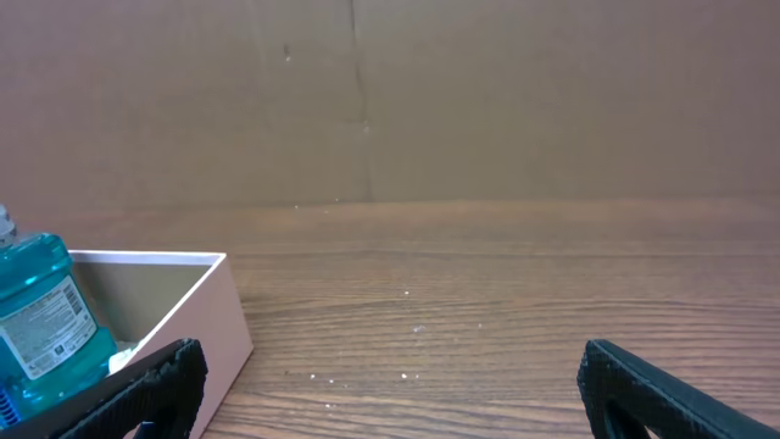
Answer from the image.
the box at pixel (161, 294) horizontal offset from tool tip	Left 0.197 metres
gripper approach distance the box	0.209 metres
the teal mouthwash bottle forward offset from fingertips along the tool axis	0.158 metres
side shift to align with the teal mouthwash bottle	Left 0.254 metres
